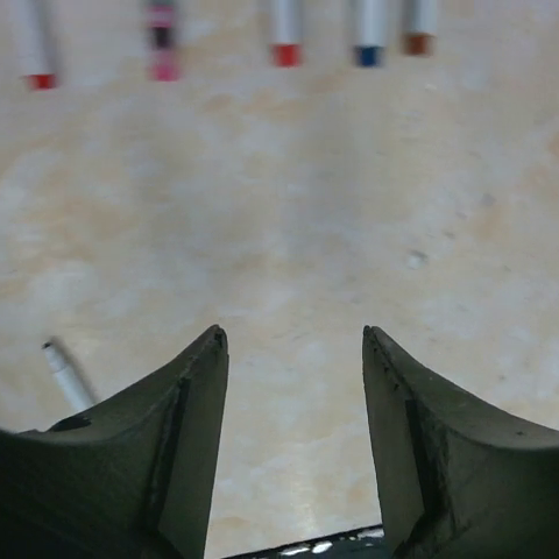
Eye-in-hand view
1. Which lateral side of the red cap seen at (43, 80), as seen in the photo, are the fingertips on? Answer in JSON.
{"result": "right"}
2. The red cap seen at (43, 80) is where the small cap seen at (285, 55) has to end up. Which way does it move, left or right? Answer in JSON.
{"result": "left"}
